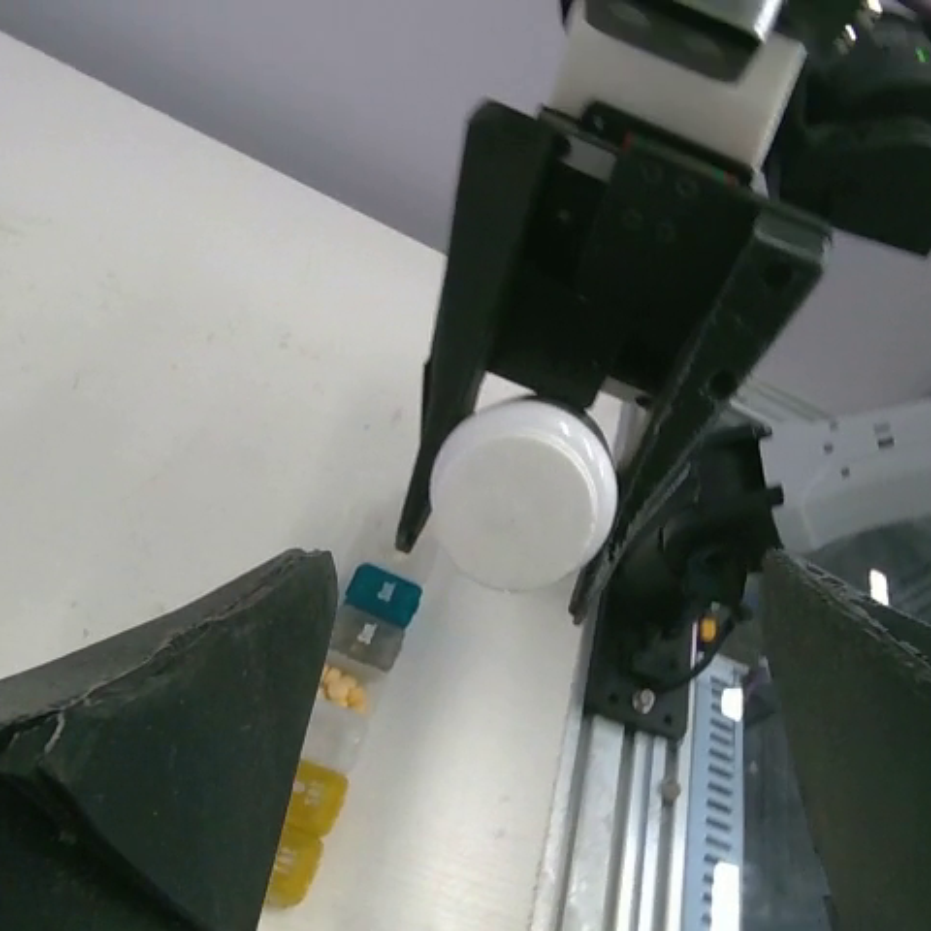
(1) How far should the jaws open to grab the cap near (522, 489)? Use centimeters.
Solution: 4.7 centimeters
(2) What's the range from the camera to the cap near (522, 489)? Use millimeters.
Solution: 179 millimeters
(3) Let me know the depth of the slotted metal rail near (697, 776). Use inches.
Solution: 18.7 inches
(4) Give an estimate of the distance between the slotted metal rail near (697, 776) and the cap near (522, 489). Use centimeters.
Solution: 36.3 centimeters
